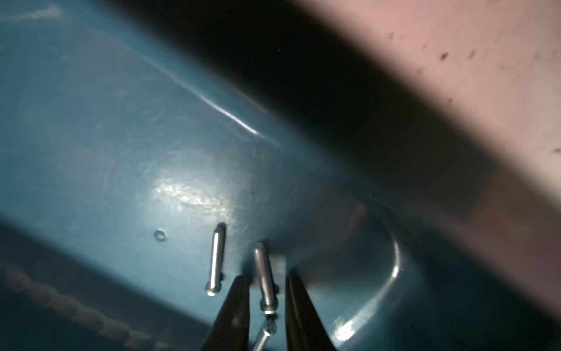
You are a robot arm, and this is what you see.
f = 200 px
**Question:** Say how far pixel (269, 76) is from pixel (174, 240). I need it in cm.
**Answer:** ~8 cm

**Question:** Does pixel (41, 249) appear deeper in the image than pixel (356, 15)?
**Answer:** Yep

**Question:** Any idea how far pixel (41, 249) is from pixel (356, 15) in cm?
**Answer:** ~18 cm

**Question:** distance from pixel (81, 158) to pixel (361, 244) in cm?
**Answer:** ~13 cm

